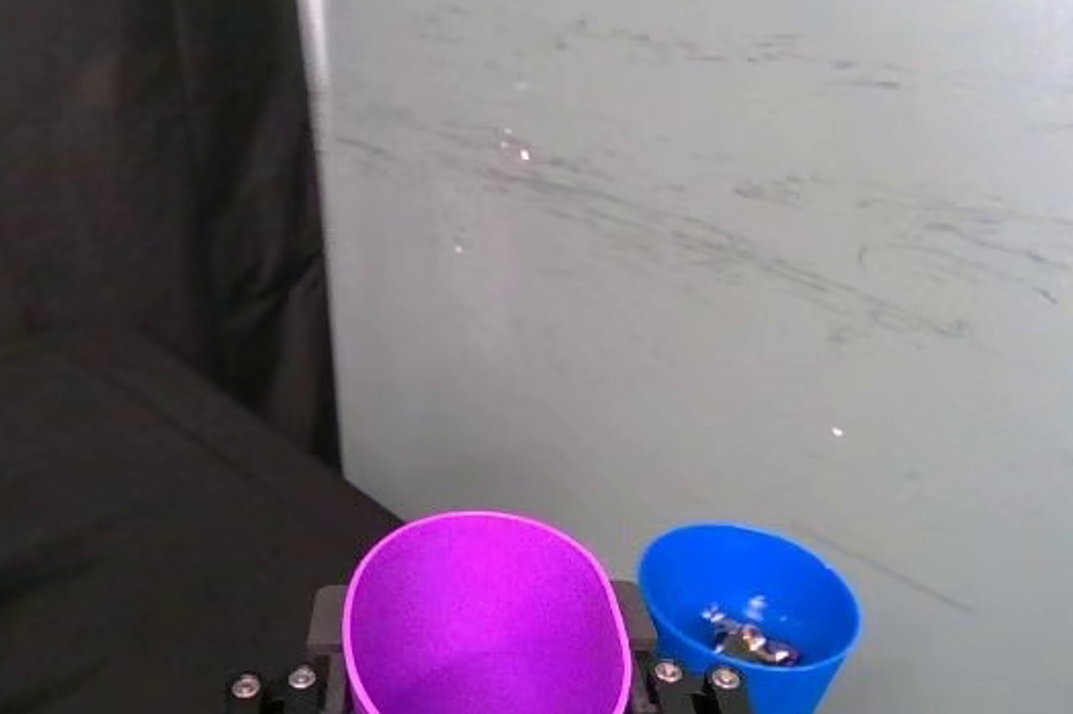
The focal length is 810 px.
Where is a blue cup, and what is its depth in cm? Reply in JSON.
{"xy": [762, 579], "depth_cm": 26.3}
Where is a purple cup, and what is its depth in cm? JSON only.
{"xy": [486, 643], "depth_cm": 17.0}
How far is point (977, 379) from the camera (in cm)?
49.0
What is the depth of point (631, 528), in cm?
76.0
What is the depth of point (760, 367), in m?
0.604
